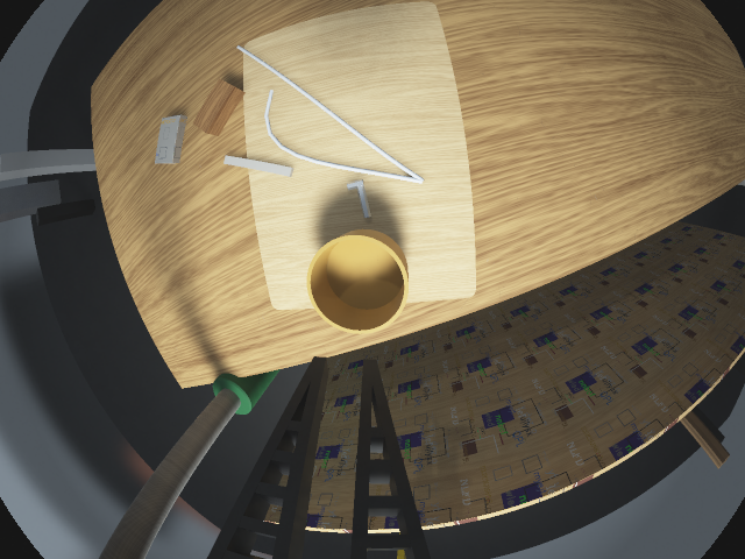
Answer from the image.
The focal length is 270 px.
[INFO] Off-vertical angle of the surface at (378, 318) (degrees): 1
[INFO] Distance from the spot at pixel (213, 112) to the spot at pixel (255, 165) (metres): 0.108
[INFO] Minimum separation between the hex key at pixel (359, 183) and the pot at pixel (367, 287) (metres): 0.013
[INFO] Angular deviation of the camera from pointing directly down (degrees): 18
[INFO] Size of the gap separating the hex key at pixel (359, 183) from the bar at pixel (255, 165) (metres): 0.075
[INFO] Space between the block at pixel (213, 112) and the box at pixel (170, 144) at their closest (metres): 0.047
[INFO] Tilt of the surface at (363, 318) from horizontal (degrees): 90
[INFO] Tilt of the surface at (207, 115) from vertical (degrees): 89
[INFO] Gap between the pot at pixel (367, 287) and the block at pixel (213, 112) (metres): 0.242
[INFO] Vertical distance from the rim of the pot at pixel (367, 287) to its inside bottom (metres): 0.060
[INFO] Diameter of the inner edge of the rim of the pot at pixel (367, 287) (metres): 0.101
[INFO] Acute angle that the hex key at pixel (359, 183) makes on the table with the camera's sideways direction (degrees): 77
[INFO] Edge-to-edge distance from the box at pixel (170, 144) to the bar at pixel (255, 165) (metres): 0.105
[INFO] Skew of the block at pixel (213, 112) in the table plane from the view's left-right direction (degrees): 53
